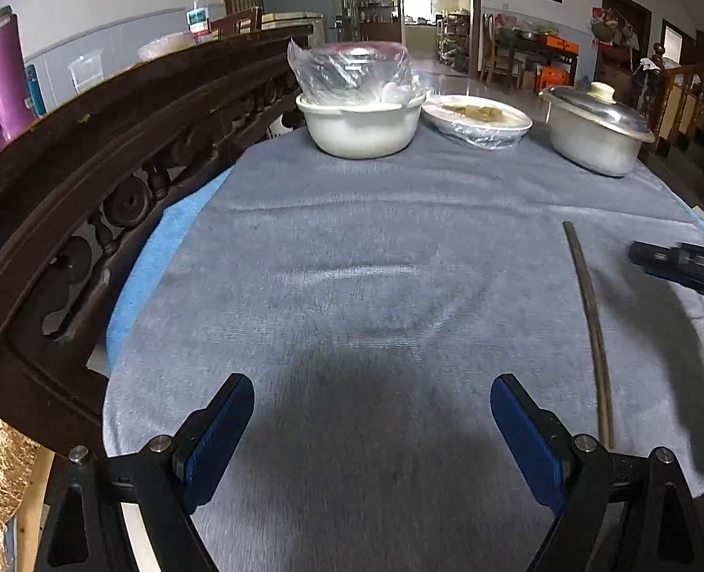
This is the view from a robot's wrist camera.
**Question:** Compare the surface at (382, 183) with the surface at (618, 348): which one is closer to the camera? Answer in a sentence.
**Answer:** I'd say the surface at (618, 348).

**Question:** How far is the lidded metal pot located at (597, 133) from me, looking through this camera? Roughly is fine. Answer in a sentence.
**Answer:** It's about 33 cm away.

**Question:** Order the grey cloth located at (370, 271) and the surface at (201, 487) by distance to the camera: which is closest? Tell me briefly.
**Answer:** the surface at (201, 487)

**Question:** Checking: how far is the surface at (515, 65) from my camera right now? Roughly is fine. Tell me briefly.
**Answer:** Estimated at 299 cm.

